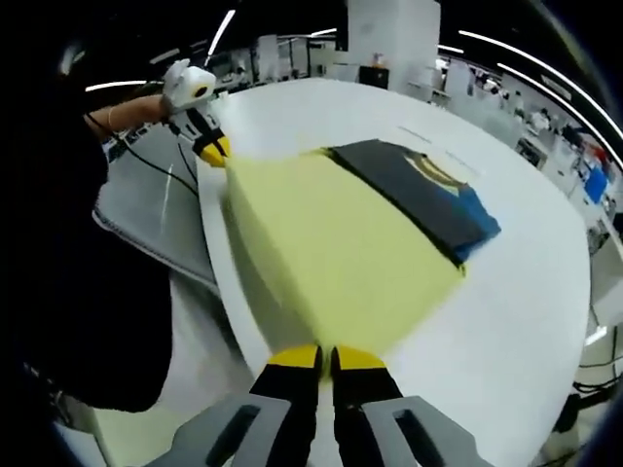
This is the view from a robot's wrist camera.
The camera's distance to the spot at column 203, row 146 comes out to 0.245 m.
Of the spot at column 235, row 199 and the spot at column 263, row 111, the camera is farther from the spot at column 263, row 111.
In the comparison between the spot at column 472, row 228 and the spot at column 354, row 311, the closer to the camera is the spot at column 354, row 311.
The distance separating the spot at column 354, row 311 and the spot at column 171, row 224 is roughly 0.260 m.
